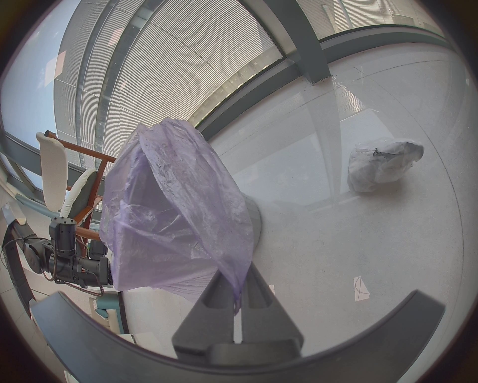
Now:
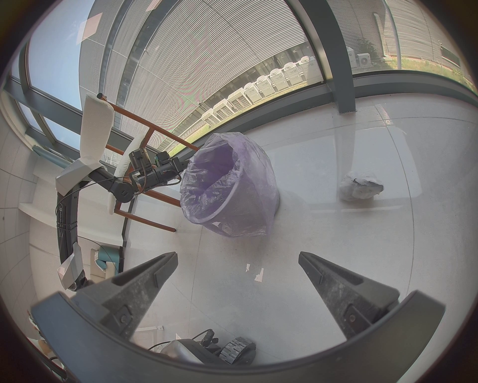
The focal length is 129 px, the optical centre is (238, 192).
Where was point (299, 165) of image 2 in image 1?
[278, 159]
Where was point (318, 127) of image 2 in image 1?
[290, 107]
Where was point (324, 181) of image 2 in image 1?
[322, 171]
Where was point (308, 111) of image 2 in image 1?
[274, 94]
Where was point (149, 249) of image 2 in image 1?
[139, 294]
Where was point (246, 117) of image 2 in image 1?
[206, 124]
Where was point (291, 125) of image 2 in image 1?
[258, 115]
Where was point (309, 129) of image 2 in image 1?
[280, 111]
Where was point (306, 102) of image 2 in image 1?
[268, 84]
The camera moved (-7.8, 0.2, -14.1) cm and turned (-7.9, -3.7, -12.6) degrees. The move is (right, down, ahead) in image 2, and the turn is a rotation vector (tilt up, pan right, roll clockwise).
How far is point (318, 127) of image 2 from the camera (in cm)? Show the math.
Same point in image 1: (290, 107)
Lens distortion: too large to triangulate
Depth: about 40.2 cm
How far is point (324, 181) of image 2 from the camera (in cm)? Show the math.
Same point in image 1: (322, 171)
Lens distortion: too large to triangulate
Depth: about 34.3 cm
